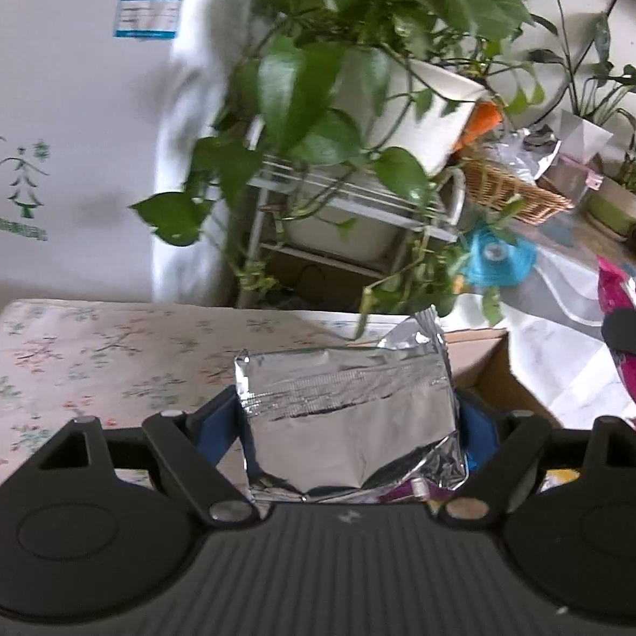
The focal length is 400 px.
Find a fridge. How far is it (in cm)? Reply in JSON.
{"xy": [58, 121], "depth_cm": 28.5}
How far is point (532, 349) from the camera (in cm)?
57.9
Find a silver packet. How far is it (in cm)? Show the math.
Position in the image: (346, 423)
Edge pixels: (244, 429), (455, 397)
Size in the image = sqrt((455 - 244)^2 + (429 - 397)^2) = 213 px
Physical size: about 6.9 cm
Distance = focal length * physical size / size in the image = 400 * 6.9 / 213 = 13.0 cm
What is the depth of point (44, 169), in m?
0.313
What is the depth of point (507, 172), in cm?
49.9
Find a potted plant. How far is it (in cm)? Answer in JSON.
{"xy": [358, 77], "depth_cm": 29.6}
